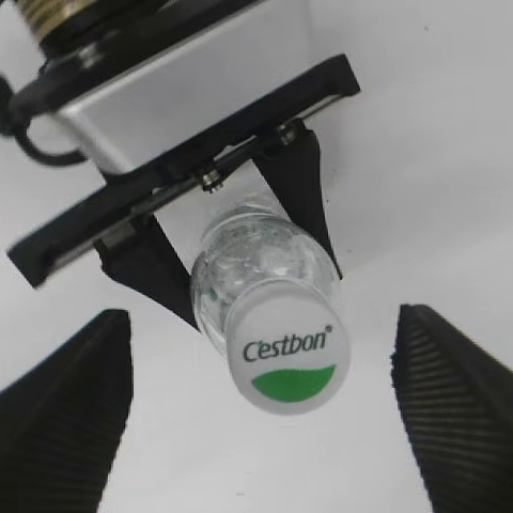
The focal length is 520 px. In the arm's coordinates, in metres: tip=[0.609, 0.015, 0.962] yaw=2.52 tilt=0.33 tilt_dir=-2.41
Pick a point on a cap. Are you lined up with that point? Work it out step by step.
Cap: pixel (291, 351)
Spot straight below the gripper: (264, 333)
Gap right in the image ≈ 0.007 m
Gap up in the image ≈ -0.004 m
Image right, in the arm's axes = (cos(yaw), sin(yaw)) = (cos(2.52), sin(2.52)) = (-0.813, 0.582)
Image up, in the arm's axes = (-sin(yaw), cos(yaw)) = (-0.582, -0.813)
Move = gap right * image right + gap up * image up = 0.007 * (-0.813, 0.582) + (-0.004) * (-0.582, -0.813) = (-0.003, 0.007) m
Goal = tip + move = (0.609, 0.015) + (-0.003, 0.007) = (0.606, 0.022) m
Distance to move = sqrt((-0.003)^2 + 0.007^2) = 0.008 m
Lined up (within 0.02 m)? 0.008 < 0.02, so yes
